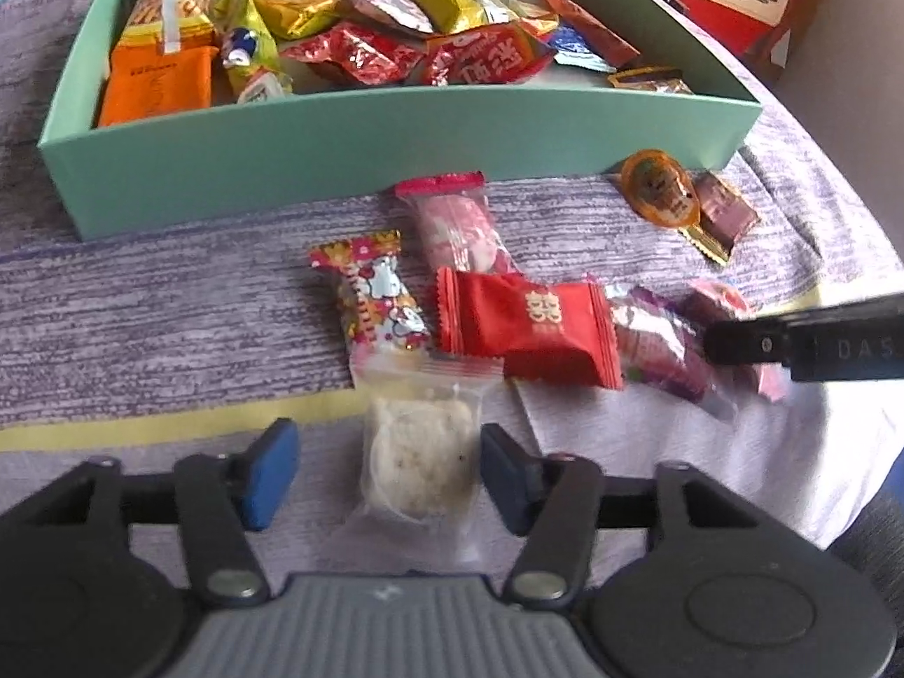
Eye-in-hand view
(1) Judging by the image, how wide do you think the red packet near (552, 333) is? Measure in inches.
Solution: 1.4 inches
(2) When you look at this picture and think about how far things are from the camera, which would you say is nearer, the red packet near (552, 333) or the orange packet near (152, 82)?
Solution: the red packet
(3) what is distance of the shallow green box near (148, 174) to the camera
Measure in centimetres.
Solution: 18.3 centimetres
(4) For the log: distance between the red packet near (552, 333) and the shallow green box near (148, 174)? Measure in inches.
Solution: 6.4 inches
